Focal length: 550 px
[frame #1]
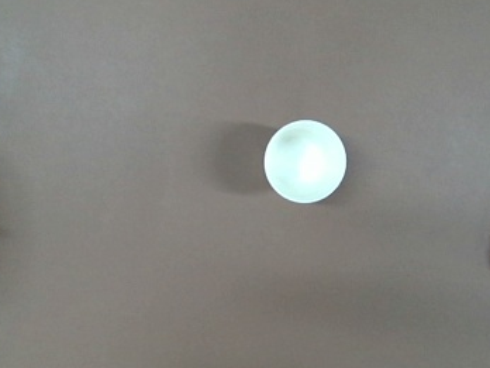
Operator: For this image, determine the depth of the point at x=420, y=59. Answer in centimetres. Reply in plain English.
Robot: 59.8 centimetres or so.
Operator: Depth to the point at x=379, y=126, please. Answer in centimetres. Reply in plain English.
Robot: The camera is 60.1 centimetres from the point at x=379, y=126.
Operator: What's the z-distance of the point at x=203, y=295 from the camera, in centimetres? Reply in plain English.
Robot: Depth: 60.0 centimetres.
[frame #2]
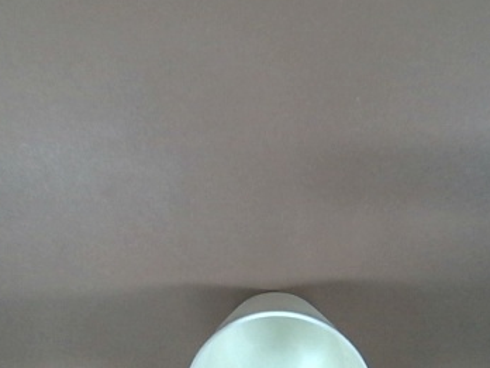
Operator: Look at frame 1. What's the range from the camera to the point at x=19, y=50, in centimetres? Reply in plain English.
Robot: Approximately 57.0 centimetres.
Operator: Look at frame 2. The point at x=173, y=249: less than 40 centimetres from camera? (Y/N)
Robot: Y.
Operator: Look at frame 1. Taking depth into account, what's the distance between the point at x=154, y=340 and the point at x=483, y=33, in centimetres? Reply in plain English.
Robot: About 49.2 centimetres apart.
